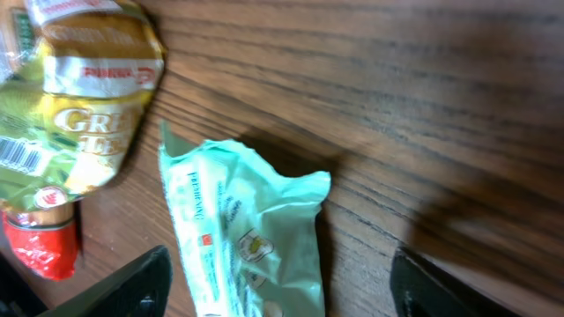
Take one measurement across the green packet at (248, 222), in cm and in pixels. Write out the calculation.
Physical size: about 5.5 cm
Endpoints: (172, 219), (313, 225)
Size in pixels = sqrt((313 - 172)^2 + (225 - 219)^2) = 141 px
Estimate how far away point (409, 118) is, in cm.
9.2
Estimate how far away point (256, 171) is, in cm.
10.2
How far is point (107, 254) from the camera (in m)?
0.237
